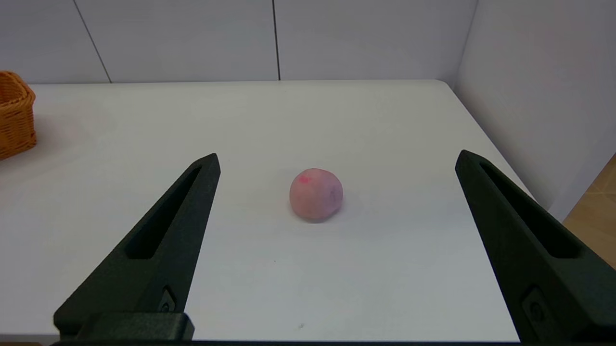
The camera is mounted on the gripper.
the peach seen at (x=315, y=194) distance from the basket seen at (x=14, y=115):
44.9 centimetres
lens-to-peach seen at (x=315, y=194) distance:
32.0 centimetres
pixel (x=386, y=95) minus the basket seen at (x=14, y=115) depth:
17.1 centimetres
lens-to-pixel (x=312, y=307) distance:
26.7 centimetres
